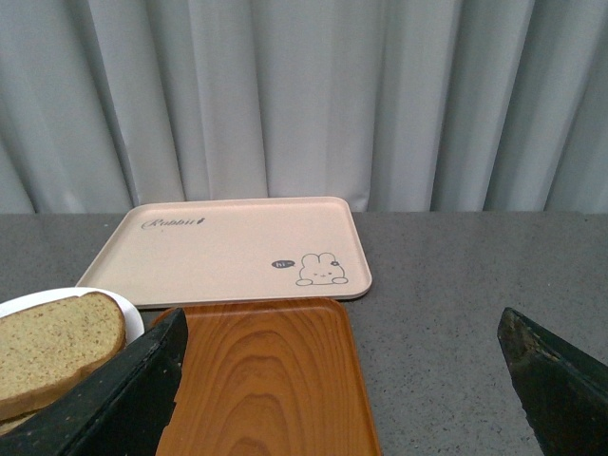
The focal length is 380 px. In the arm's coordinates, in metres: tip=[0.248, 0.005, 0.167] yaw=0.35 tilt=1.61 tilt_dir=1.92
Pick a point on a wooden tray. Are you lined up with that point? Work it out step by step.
Wooden tray: pixel (273, 387)
Going straight down, the gripper lands: below the picture
Error right in the picture ≈ -0.045 m
Error up in the picture ≈ 0.172 m
Picture right, in the arm's axes = (cos(yaw), sin(yaw)) = (cos(0.35), sin(0.35)) = (0.939, 0.343)
Picture up, in the arm's axes = (-sin(yaw), cos(yaw)) = (-0.343, 0.939)
Move = error right × picture right + error up × picture up = -0.045 × (0.939, 0.343) + 0.172 × (-0.343, 0.939) = (-0.101, 0.146) m
New position = tip + move = (0.248, 0.005) + (-0.101, 0.146) = (0.147, 0.151) m
Length of the move = √((-0.101)² + 0.146²) = 0.178 m
Lined up (within 0.02 m)? 0.178 ≥ 0.02, so no
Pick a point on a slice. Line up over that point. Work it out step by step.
Slice: pixel (53, 342)
Going straight down, the gripper lands: below the picture
Error right in the picture ≈ -0.232 m
Error up in the picture ≈ 0.166 m
Picture right, in the arm's axes = (cos(yaw), sin(yaw)) = (cos(0.35), sin(0.35)) = (0.939, 0.343)
Picture up, in the arm's axes = (-sin(yaw), cos(yaw)) = (-0.343, 0.939)
Move = error right × picture right + error up × picture up = -0.232 × (0.939, 0.343) + 0.166 × (-0.343, 0.939) = (-0.275, 0.076) m
New position = tip + move = (0.248, 0.005) + (-0.275, 0.076) = (-0.027, 0.081) m
Length of the move = √((-0.275)² + 0.076²) = 0.285 m
Lined up before the move (within 0.02 m)? 0.285 ≥ 0.02, so no
